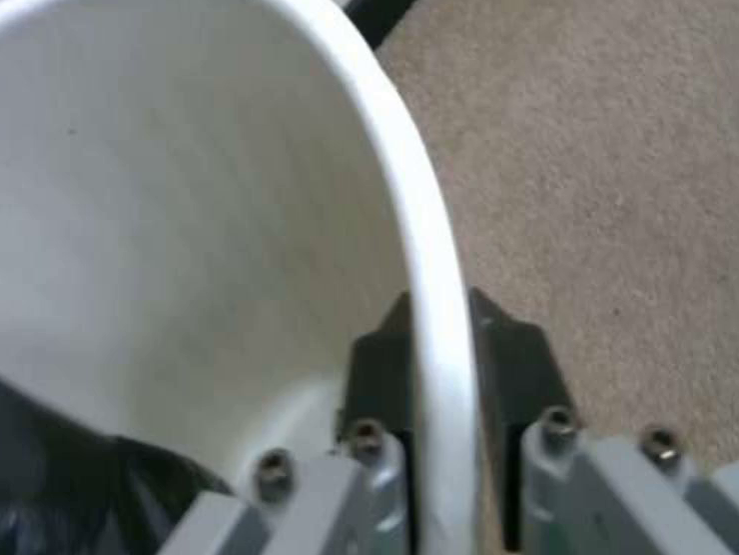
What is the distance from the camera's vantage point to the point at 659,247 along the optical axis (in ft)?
1.16

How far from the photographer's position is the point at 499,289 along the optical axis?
1.266 feet

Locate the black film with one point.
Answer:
(16, 506)

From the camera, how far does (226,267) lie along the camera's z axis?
0.829 feet

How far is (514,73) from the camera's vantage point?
0.46 meters

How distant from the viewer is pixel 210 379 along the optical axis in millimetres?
272

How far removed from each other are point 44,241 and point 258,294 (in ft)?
0.31

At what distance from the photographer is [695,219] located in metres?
0.35

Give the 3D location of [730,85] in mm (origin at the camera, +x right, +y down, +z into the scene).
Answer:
(301, -120, 382)

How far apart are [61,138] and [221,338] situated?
100mm

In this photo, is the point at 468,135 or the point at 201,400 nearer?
the point at 201,400

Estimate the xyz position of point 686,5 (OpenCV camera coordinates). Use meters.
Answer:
(0.291, -0.187, 0.424)

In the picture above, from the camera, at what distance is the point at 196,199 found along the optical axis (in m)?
0.23

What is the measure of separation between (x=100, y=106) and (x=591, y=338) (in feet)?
1.05

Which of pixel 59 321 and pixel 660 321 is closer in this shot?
pixel 59 321

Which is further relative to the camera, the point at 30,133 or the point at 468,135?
the point at 468,135

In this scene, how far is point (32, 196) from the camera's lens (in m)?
0.22

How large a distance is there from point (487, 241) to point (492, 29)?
18.9cm
